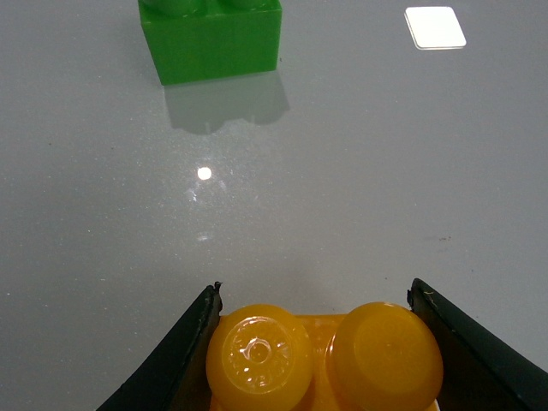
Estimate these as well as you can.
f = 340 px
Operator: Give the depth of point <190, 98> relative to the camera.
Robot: 18.1 centimeters
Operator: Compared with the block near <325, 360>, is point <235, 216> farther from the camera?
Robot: yes
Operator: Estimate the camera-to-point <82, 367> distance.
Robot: 13.0 centimeters
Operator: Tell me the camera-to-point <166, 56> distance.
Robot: 16.2 centimeters
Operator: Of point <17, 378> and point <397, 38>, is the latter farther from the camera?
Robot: yes
